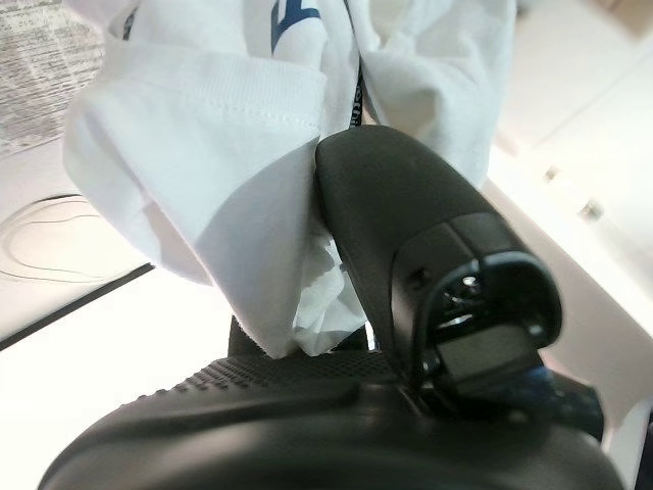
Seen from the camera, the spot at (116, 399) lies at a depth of 194 cm.
